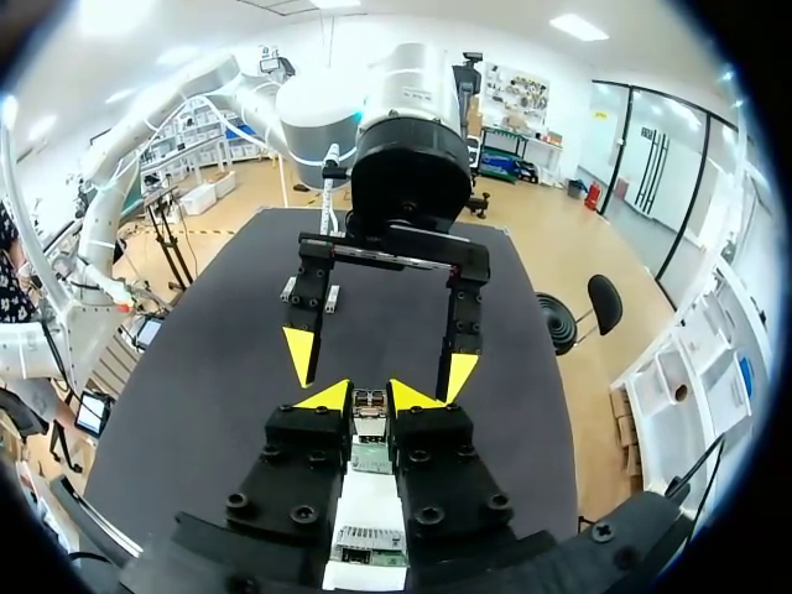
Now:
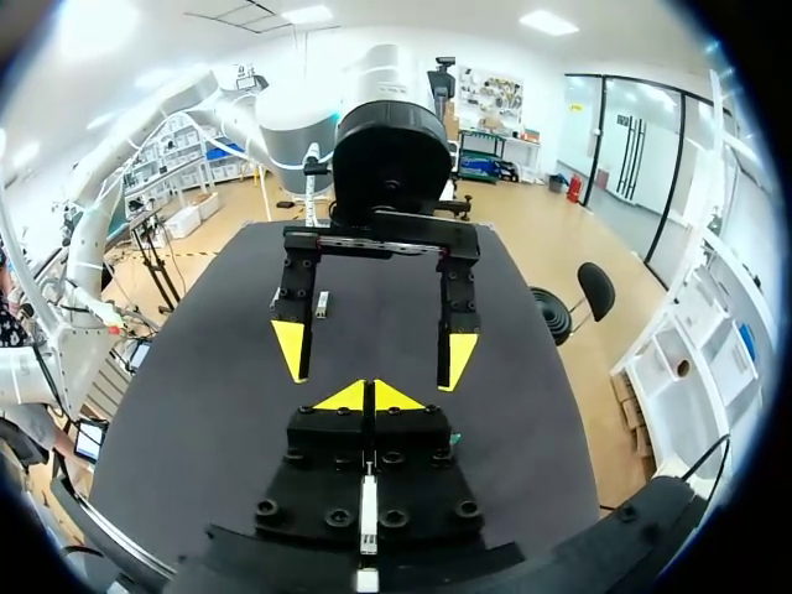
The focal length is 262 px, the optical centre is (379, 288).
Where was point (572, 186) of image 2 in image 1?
[590, 193]
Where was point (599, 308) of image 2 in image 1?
[606, 323]
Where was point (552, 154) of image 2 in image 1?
[573, 159]
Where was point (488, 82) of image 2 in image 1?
[514, 80]
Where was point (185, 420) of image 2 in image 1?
[190, 403]
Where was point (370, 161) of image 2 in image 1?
[388, 183]
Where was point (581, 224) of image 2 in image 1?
[596, 233]
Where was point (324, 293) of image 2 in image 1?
[335, 287]
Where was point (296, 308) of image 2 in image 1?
[307, 317]
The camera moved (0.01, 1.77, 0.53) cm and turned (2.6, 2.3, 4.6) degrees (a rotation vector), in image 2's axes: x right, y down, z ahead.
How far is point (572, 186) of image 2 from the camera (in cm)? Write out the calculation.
Same point in image 1: (590, 193)
Lens distortion: too large to triangulate
Depth by eye ≈ 300.4 cm
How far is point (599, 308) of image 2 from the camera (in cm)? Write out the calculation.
Same point in image 1: (606, 323)
Lens distortion: too large to triangulate
Depth by eye ≈ 72.6 cm
